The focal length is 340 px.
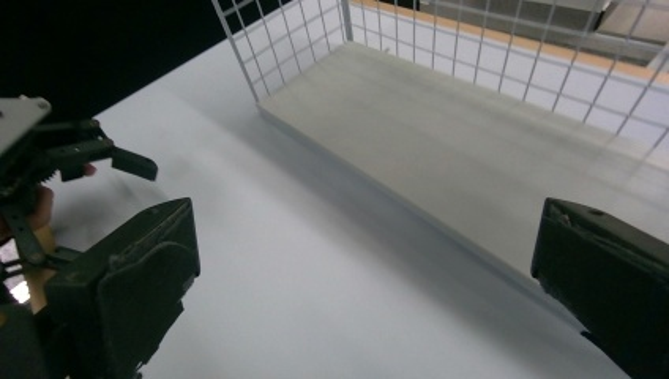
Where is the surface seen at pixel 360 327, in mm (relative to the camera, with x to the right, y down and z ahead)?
(18, 95, 234)

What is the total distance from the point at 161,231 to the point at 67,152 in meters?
0.271

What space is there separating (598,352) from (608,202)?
10.1 cm

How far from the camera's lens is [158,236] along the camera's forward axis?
0.238ft

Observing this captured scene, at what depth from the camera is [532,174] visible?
263 mm

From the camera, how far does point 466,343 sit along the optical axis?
0.215m

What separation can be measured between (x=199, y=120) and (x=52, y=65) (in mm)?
853

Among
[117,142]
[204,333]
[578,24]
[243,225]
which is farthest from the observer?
[578,24]

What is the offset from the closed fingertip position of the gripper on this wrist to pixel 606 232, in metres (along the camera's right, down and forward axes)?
(0.046, 0.002, -0.044)

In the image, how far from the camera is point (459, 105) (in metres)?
0.325

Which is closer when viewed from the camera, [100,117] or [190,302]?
[190,302]

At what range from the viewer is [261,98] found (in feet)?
1.362

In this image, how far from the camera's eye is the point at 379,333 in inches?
9.01

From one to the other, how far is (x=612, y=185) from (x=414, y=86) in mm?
191

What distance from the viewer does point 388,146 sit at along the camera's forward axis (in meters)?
0.309

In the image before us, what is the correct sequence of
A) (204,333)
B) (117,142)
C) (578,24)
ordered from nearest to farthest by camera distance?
(204,333), (117,142), (578,24)

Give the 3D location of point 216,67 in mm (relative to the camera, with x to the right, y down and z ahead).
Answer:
(-165, -172, 482)

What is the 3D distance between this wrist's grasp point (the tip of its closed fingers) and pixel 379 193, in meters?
0.189

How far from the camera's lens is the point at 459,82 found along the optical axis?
34.4 centimetres

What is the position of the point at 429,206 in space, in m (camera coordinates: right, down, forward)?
(0.073, 0.013, 0.262)

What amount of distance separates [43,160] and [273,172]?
0.182m

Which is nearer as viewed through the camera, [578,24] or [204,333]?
[204,333]

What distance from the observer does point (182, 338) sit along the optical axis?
0.254m

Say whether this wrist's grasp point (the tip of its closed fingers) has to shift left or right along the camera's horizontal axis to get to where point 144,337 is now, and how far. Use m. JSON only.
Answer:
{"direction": "left", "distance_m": 0.046}

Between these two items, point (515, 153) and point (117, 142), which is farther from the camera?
point (117, 142)

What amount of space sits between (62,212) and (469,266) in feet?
1.303

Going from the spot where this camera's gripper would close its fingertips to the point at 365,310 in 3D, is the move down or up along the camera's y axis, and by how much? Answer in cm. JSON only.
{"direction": "down", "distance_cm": 7.8}
